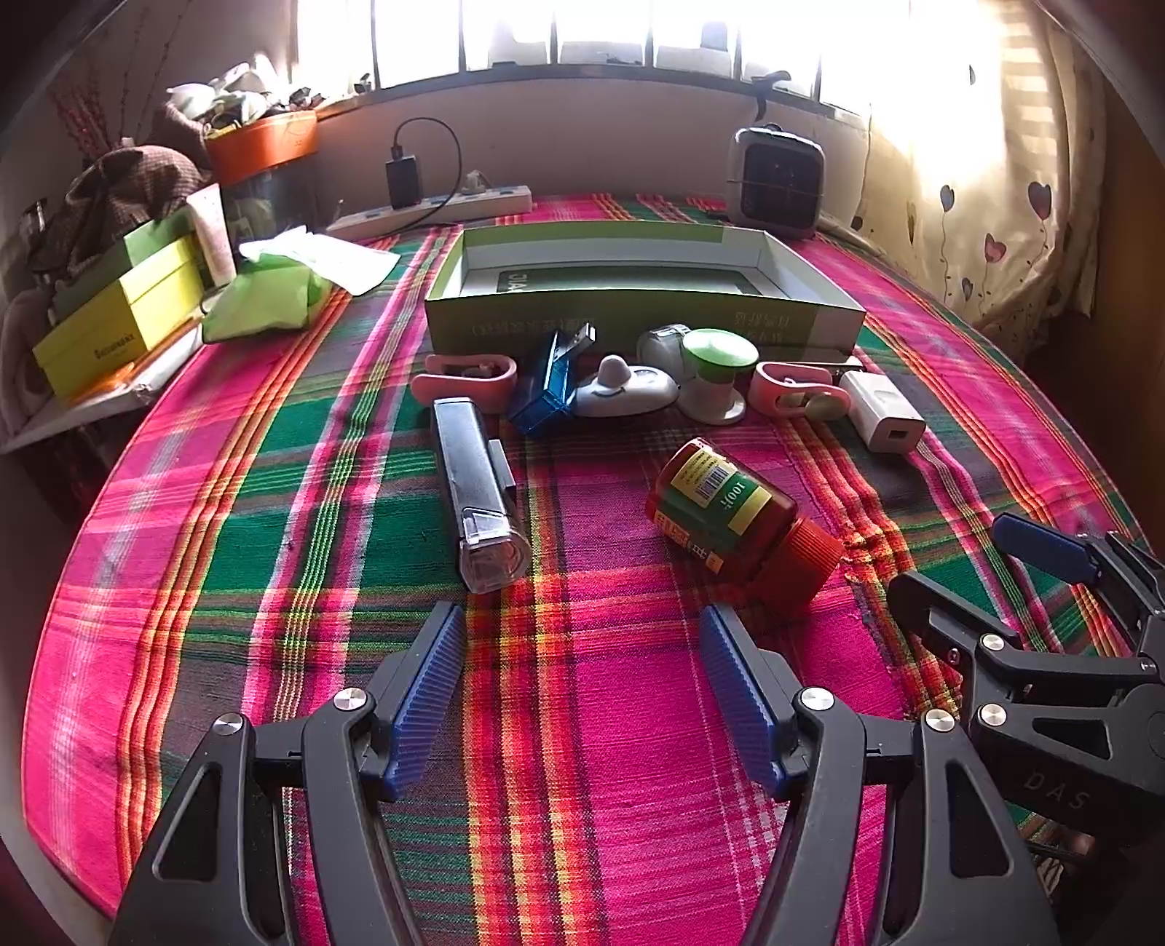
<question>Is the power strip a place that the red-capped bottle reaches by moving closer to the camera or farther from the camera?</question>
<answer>Farther.</answer>
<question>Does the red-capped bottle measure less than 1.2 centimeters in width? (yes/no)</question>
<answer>No.</answer>
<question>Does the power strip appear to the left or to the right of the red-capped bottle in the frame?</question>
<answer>Left.</answer>
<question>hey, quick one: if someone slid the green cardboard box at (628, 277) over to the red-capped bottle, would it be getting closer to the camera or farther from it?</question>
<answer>Closer.</answer>
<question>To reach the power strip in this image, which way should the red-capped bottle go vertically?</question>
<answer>Up.</answer>
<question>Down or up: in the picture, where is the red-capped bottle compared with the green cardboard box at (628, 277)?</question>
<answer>Down.</answer>
